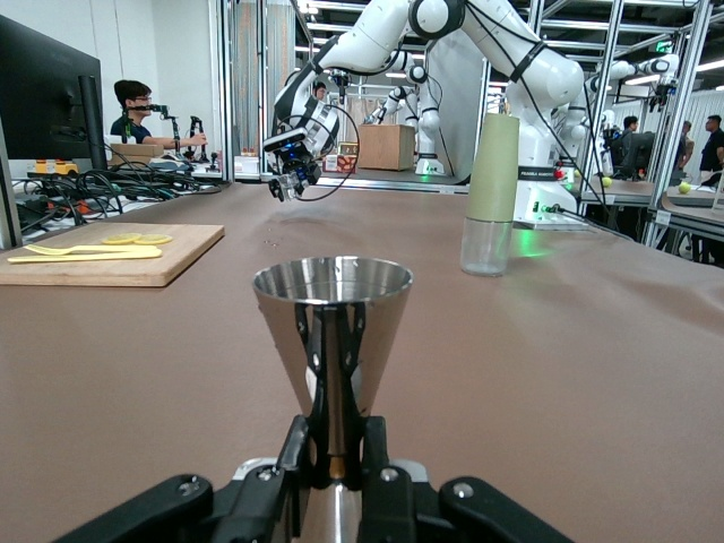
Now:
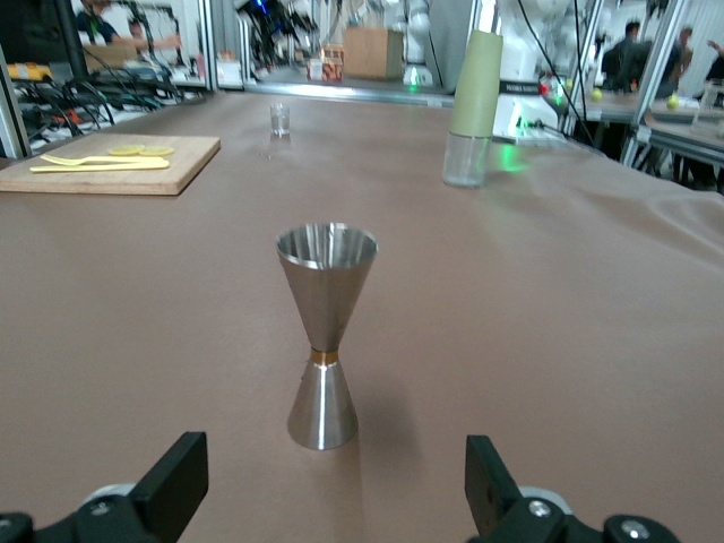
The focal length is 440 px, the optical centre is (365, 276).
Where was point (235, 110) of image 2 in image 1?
[247, 199]
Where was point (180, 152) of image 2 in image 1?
[178, 240]
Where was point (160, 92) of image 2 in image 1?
[176, 183]
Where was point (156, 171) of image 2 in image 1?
[145, 261]
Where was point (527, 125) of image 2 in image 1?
[545, 209]
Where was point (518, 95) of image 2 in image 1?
[534, 181]
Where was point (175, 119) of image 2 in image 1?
[185, 208]
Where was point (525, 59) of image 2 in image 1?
[538, 146]
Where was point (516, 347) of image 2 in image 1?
[581, 504]
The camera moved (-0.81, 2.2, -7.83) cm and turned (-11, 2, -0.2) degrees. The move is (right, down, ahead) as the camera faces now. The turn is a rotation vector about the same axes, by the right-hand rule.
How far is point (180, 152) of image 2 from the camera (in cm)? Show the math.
In image 1: (178, 240)
Lens distortion: small
With the camera's turn undone = (178, 240) rotated by (11, -2, 0.2) degrees = (153, 150)
Parallax in x = 153 − 180 = -27 px
Pixels from centre = 153 − 365 = -212 px
Depth = (focal length × move right − pixels from centre × move ahead) ÷ parallax = (440 × (-0.81) − (-212) × (-7.83)) ÷ (-27) = (-356.4 − 1659.96) ÷ (-27) = -2016.36 ÷ (-27) = 74.7 cm
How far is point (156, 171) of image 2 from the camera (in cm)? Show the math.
In image 1: (145, 261)
Lens distortion: small
With the camera's turn undone = (145, 261) rotated by (11, -2, 0.2) degrees = (120, 173)
Parallax in x = 120 − 156 = -36 px
Pixels from centre = 120 − 365 = -245 px
Depth = (focal length × move right − pixels from centre × move ahead) ÷ parallax = (440 × (-0.81) − (-245) × (-7.83)) ÷ (-36) = (-356.4 − 1918.35) ÷ (-36) = -2274.75 ÷ (-36) = 63.2 cm
